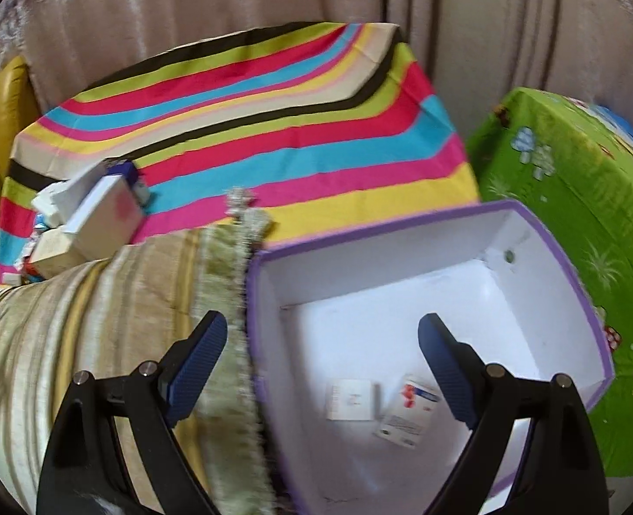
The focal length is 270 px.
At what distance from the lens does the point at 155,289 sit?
5.75 inches

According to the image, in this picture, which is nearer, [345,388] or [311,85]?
[345,388]

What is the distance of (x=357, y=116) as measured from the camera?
38.3 centimetres

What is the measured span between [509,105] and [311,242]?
1.443 ft

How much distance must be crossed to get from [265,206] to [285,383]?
6.90 inches

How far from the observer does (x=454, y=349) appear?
80mm

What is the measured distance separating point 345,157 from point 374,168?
0.040 m

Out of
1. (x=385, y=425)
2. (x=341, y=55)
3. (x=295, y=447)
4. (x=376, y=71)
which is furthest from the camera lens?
(x=341, y=55)

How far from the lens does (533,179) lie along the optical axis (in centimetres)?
33.9

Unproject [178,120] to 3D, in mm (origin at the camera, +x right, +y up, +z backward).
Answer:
(-288, 277, -448)

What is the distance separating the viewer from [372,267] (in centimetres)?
28.3

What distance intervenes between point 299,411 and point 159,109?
68.8cm

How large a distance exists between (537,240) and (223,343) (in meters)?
0.321

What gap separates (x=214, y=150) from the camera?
1.145 feet

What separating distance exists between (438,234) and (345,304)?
0.439ft

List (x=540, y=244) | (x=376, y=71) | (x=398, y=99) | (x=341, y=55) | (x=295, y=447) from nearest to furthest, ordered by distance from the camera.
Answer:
(x=295, y=447)
(x=540, y=244)
(x=398, y=99)
(x=376, y=71)
(x=341, y=55)

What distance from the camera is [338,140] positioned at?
0.340 m

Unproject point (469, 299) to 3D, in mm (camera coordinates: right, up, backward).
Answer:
(196, -57, -302)

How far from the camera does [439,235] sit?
0.867 ft

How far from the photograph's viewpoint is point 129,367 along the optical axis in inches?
4.36

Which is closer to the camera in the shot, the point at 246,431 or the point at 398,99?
the point at 246,431

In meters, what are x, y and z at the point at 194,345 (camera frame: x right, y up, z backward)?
(-0.044, -0.032, -0.086)

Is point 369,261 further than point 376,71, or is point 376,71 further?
point 376,71
